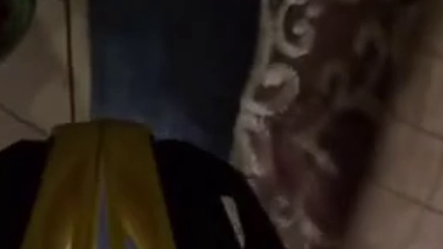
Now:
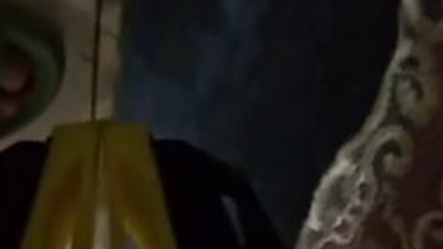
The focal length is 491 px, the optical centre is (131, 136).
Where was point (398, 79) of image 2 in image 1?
out of view
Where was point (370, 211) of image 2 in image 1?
out of view
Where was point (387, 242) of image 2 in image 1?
out of view
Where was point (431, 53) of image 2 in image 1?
out of view
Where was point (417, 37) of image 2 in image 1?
out of view
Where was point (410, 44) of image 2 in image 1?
out of view
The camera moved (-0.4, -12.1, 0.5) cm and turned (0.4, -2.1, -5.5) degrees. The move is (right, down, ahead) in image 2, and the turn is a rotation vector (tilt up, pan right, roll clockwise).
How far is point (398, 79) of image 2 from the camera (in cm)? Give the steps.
Same point in image 1: out of view, so can't triangulate
Depth by eye ≈ 21.5 cm
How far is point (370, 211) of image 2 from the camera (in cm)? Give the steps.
Same point in image 1: out of view, so can't triangulate
Depth by eye ≈ 23.7 cm
